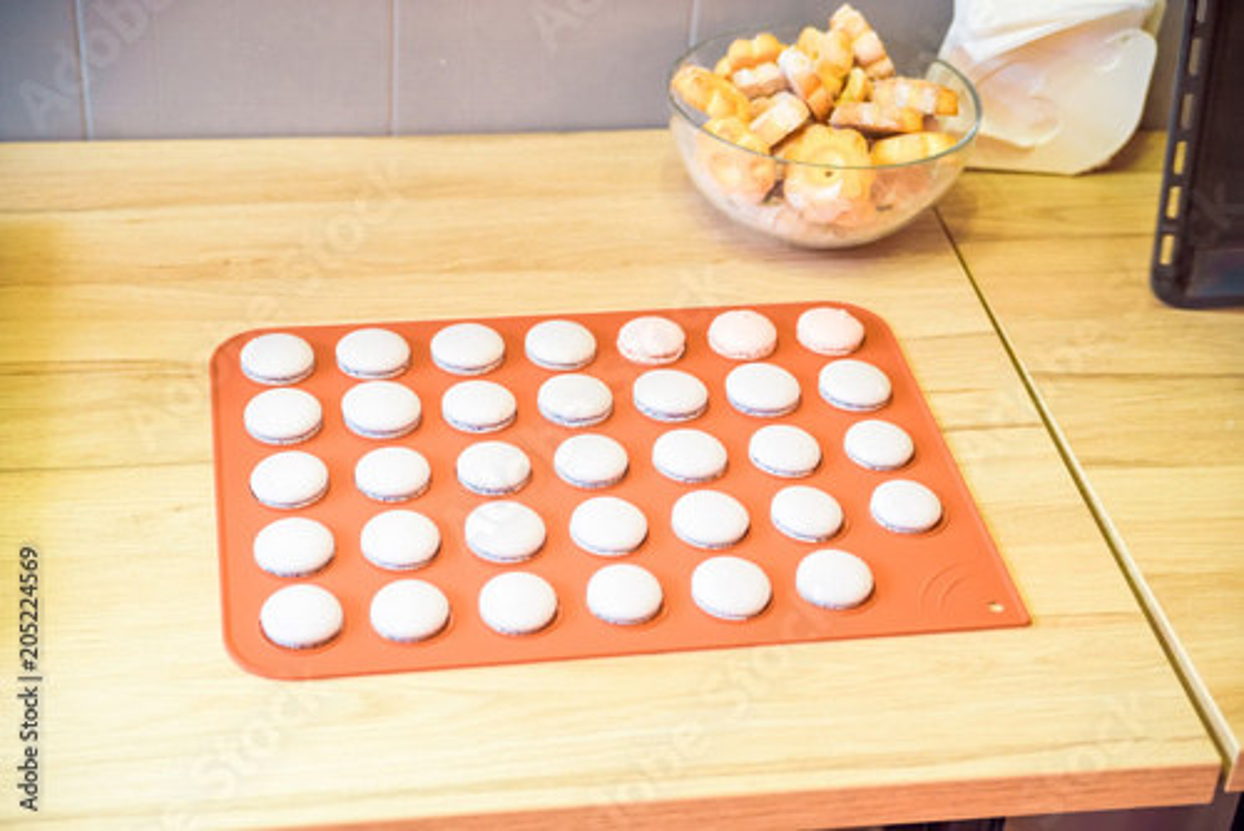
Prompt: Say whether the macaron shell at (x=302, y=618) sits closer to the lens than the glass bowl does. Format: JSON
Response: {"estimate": true}

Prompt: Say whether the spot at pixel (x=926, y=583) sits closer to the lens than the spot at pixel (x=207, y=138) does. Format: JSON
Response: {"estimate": true}

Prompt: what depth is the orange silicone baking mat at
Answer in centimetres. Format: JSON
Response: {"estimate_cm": 112.7}

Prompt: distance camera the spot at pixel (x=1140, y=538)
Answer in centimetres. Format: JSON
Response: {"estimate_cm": 114.2}

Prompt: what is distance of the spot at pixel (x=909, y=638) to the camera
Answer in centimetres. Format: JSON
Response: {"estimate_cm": 108.9}

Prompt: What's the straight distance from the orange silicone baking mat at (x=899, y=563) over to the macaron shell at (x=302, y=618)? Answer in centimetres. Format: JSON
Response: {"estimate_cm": 30.0}

